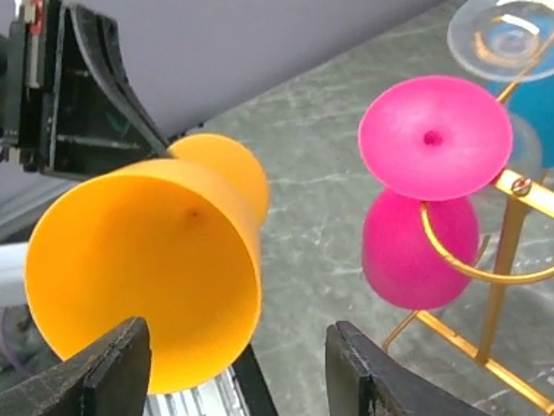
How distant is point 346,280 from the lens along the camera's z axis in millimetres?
646

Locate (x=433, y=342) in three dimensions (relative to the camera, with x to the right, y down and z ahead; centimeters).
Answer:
(15.9, 13.7, 58.2)

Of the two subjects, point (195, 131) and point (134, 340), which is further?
point (195, 131)

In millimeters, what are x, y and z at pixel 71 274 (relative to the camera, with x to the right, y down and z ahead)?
(-76, 25, 208)

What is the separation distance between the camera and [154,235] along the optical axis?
22.7cm

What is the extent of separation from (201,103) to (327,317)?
1.276 feet

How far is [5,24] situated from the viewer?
2.131 ft

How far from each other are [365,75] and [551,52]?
507mm

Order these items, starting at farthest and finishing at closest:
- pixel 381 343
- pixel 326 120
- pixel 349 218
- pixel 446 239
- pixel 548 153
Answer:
pixel 326 120 > pixel 349 218 > pixel 381 343 > pixel 548 153 > pixel 446 239

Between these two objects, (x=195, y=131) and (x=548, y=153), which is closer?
(x=548, y=153)

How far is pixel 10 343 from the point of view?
71.2 cm

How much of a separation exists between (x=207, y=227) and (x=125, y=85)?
167 mm

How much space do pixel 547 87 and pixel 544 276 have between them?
19.5cm

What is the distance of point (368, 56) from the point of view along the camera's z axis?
2.699 feet

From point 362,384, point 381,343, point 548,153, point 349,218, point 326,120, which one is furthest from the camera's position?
point 326,120

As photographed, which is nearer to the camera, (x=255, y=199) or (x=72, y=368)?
(x=72, y=368)

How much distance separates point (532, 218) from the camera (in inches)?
24.71

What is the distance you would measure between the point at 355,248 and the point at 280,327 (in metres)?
0.125

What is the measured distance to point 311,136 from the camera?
771 millimetres

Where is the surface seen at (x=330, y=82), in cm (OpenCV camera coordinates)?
(7.3, -17.1, 81.6)

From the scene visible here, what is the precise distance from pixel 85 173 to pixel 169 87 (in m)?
0.486

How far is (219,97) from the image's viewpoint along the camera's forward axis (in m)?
0.857

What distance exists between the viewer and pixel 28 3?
0.323 meters
